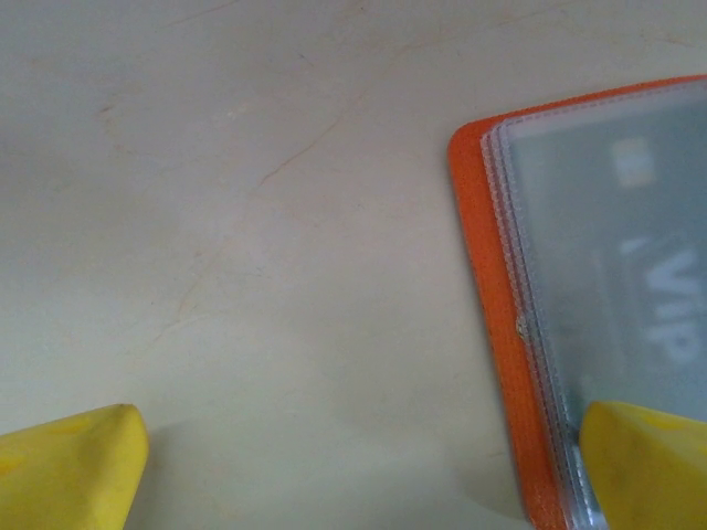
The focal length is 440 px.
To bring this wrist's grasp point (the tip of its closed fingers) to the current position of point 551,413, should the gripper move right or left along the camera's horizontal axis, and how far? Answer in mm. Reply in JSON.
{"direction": "right", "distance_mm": 46}

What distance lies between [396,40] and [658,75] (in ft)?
0.229

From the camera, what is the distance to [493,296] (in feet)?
0.350

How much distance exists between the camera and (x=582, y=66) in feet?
0.370

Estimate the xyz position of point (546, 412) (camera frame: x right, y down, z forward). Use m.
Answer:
(0.047, 0.036, 0.105)

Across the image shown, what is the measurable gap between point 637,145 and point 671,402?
0.065m

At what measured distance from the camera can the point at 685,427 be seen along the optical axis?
76mm

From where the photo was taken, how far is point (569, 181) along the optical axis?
0.359 ft

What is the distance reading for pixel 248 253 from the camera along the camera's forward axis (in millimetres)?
107

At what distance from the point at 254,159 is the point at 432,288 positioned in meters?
0.055

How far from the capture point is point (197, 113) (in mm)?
110

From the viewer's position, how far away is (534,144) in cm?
11.1

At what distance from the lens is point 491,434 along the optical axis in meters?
0.105

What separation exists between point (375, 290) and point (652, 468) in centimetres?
6.3

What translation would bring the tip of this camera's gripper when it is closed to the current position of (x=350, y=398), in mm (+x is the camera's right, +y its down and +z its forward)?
(-2, -3, 11)

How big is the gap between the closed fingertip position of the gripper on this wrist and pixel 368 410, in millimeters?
11

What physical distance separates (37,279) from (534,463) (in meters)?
0.129

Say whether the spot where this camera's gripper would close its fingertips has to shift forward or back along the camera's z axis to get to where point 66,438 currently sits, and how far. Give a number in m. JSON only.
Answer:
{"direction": "back", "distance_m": 0.019}

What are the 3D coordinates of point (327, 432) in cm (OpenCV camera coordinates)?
(-0.6, 4.0, 10.4)

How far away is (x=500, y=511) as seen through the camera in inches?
4.06

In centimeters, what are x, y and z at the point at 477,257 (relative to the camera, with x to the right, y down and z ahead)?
(3.1, -0.2, 10.8)

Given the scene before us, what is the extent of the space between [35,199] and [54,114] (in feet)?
0.073
